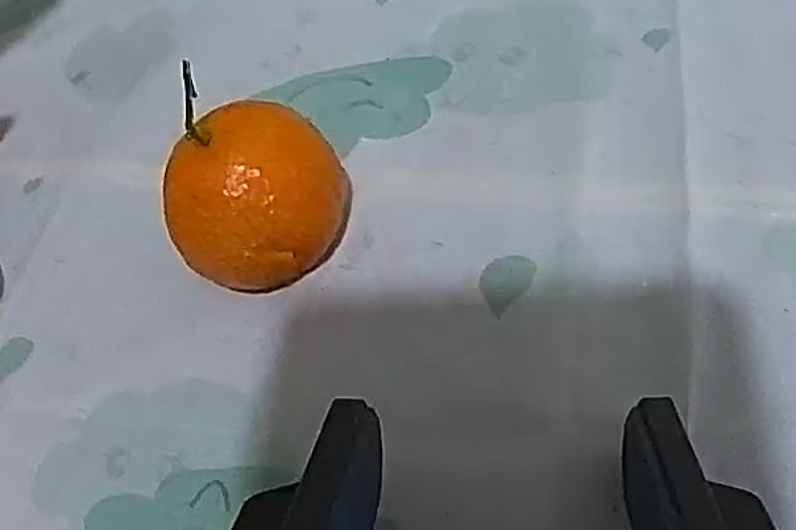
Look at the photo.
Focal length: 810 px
(1) Does the lone orange at pixel x=255, y=193 come in wider than 30 millimetres?
Solution: Yes.
(2) Should the lone orange at pixel x=255, y=193 be moved right or left so that it lands in the horizontal middle of the photo?
Solution: Right.
